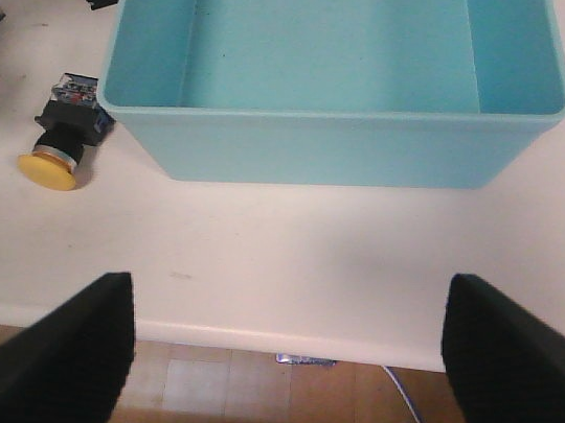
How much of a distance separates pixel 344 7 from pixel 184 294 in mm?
248

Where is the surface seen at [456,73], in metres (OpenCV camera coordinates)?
(0.125, -0.099, 0.366)

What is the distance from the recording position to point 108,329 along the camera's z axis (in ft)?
0.33

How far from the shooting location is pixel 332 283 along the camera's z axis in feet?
1.06

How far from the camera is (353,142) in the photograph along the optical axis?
277 millimetres

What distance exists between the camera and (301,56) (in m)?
0.38

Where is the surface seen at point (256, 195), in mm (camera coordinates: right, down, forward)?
(-17, -11, 347)

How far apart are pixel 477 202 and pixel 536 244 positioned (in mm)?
43

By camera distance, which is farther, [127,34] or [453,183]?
[453,183]

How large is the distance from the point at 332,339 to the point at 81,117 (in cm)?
21.7

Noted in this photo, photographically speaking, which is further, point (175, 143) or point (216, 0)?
point (216, 0)

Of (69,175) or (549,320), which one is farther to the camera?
(69,175)

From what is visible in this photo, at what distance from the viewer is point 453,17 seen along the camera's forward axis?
386 mm

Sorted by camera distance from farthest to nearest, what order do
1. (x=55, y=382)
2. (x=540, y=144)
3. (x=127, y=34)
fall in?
(x=540, y=144) → (x=127, y=34) → (x=55, y=382)

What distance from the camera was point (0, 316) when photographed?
32.9 cm

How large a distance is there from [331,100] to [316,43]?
0.173ft

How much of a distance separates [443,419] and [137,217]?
0.91 m

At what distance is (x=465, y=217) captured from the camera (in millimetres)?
332

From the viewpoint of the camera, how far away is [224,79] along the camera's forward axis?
0.38m

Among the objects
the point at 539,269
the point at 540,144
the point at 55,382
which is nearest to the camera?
the point at 55,382

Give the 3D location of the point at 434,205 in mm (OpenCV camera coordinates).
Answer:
(100, -4, 337)

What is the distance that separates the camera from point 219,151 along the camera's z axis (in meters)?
0.30

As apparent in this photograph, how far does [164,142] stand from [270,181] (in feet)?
0.26
